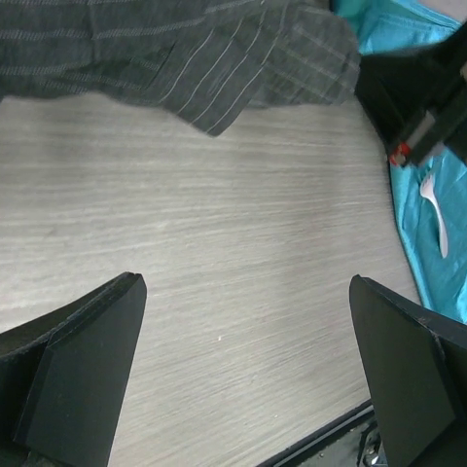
How far forward, along the gripper's axis, is the fork @ (436, 209) from the tips of the jaws? -> 0.240 metres.
Left of the end effector or right of it, where's the fork @ (436, 209)? -> Right.
is the dark shirt @ (186, 58) on the gripper's right side
True or false? -> False.
From the fingertips, how far forward (along the gripper axis) is the dark shirt @ (186, 58)? -> 0.087 metres.
